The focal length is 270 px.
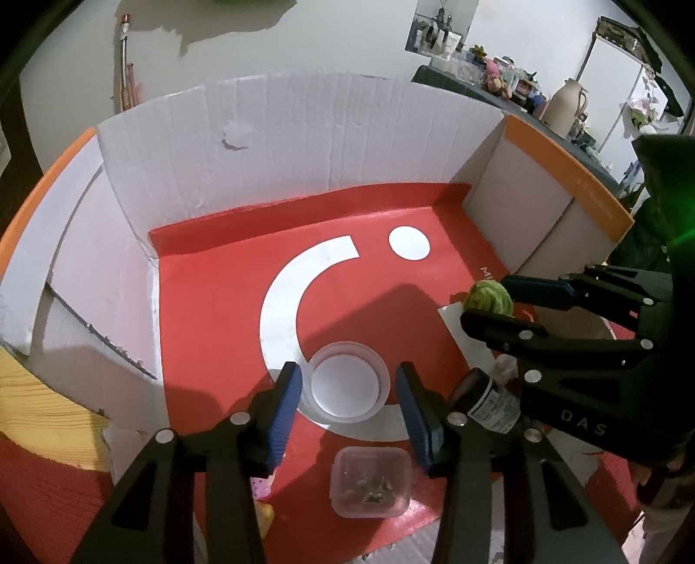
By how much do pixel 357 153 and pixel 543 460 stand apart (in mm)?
182

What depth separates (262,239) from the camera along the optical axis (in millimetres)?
172

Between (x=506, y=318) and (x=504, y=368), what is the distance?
0.129 feet

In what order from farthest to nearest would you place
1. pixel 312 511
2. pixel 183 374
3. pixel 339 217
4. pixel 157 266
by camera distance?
pixel 339 217
pixel 157 266
pixel 183 374
pixel 312 511

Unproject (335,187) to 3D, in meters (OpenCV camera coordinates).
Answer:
(-0.008, -0.078, 0.170)

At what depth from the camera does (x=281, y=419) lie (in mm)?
84

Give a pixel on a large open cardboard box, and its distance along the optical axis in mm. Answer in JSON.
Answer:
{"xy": [278, 143], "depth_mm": 130}

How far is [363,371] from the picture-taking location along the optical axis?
13.5cm

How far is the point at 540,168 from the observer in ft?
0.461

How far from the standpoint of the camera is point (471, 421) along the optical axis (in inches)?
2.84

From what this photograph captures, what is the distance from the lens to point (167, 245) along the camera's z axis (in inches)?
5.67

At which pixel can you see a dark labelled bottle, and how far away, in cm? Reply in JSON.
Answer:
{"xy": [487, 401], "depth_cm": 10.9}

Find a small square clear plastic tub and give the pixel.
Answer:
(369, 482)

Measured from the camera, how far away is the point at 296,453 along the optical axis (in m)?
0.110

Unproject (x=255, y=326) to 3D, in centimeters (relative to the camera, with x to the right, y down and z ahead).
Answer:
(-5.2, 1.4, 14.2)

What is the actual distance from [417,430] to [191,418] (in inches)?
4.28

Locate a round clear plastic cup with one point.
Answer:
[345,382]

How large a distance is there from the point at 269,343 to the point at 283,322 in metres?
0.015

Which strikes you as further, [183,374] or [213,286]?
[213,286]

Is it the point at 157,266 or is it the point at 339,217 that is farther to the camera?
the point at 339,217

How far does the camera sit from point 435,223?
8.14 inches
